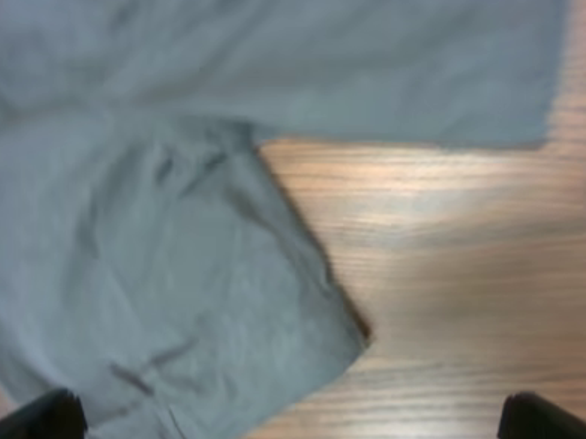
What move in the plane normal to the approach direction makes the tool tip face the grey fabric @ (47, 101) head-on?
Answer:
left 19.8 centimeters, then up 1.1 centimeters
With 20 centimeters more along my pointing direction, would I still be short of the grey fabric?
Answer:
yes
